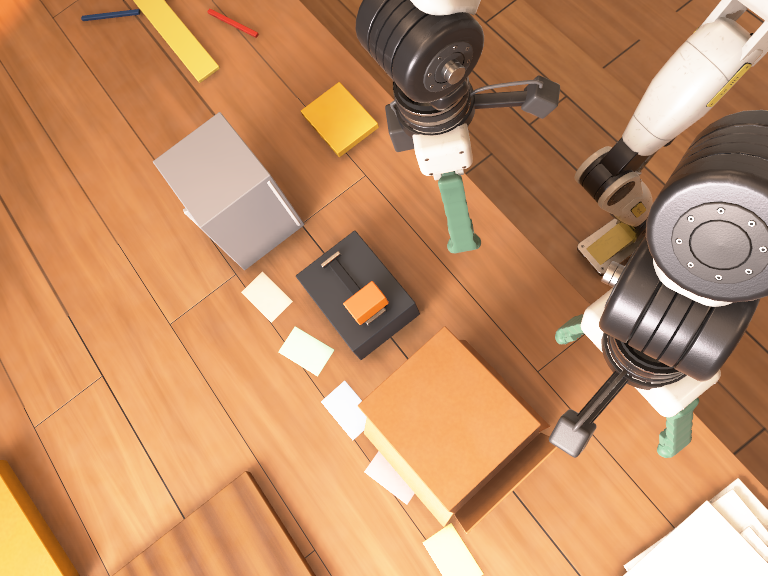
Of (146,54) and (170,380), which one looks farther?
(146,54)

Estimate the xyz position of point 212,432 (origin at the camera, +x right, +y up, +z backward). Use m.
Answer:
(-0.272, -0.229, -1.093)

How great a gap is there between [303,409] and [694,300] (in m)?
0.771

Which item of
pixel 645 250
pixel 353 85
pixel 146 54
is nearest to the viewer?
pixel 645 250

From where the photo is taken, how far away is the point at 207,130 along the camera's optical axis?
3.491ft

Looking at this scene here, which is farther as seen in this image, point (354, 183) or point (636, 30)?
point (636, 30)

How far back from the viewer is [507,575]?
95.0 cm

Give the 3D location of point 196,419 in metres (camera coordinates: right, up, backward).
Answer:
(-0.300, -0.211, -1.105)

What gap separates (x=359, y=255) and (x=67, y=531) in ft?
2.068

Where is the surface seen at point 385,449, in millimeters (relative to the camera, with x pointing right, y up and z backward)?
(2, -235, -1003)

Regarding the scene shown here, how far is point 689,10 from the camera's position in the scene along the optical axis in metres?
2.036

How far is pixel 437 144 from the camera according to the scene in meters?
0.585

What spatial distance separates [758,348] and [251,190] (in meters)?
1.337

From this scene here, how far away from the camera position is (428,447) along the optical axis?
884 millimetres

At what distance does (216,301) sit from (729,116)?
923mm

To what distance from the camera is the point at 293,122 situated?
49.52 inches

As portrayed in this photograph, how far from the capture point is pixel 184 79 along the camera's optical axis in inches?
52.60

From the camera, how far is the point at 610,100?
6.516ft

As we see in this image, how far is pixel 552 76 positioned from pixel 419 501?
1.473 metres

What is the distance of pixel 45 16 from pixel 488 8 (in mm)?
1297

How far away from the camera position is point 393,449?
973mm

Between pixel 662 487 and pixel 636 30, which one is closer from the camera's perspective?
pixel 662 487

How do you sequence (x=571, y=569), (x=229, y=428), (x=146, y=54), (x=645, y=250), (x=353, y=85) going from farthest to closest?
(x=146, y=54), (x=353, y=85), (x=229, y=428), (x=571, y=569), (x=645, y=250)
